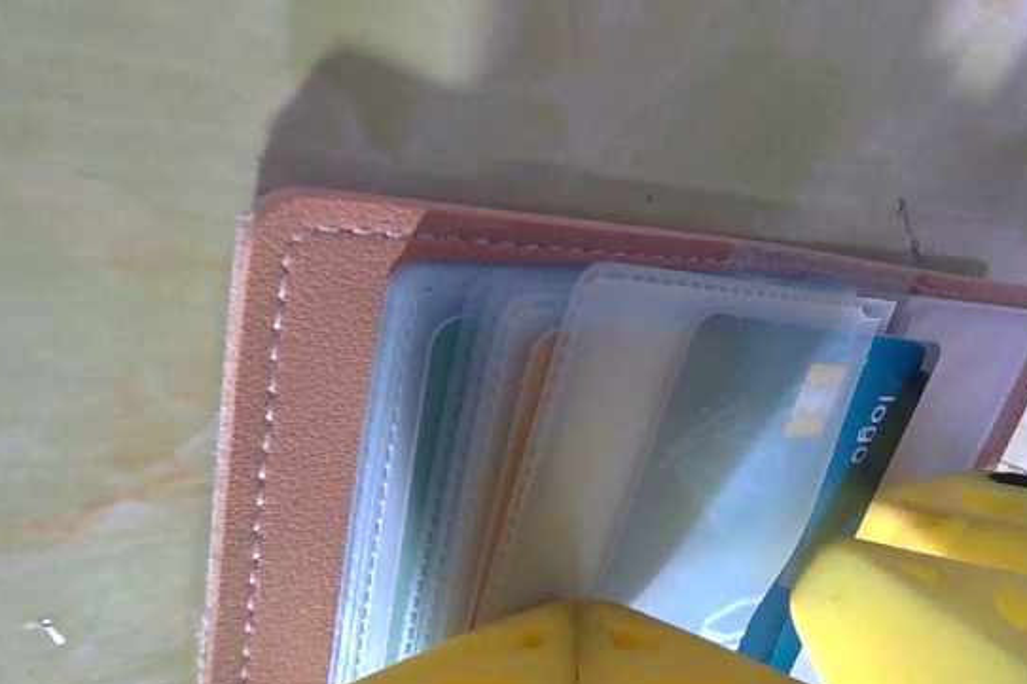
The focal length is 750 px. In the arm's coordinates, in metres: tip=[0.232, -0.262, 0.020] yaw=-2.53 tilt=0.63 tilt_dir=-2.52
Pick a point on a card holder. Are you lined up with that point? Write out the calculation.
Card holder: at (317, 252)
Spot straight below the gripper: (577, 594)
Gap right in the picture ≈ -0.024 m
Gap up in the picture ≈ 0.050 m
Picture right, in the arm's axes = (cos(yaw), sin(yaw)) = (cos(-2.53), sin(-2.53)) = (-0.819, -0.574)
Picture up, in the arm's axes = (-sin(yaw), cos(yaw)) = (0.574, -0.819)
Move = gap right × picture right + gap up × picture up = -0.024 × (-0.819, -0.574) + 0.050 × (0.574, -0.819) = (0.048, -0.027) m
Goal = tip + move = (0.232, -0.262) + (0.048, -0.027) = (0.280, -0.289) m
Length of the move = √(0.048² + (-0.027)²) = 0.055 m
Lined up (within 0.02 m)? 0.055 ≥ 0.02, so no
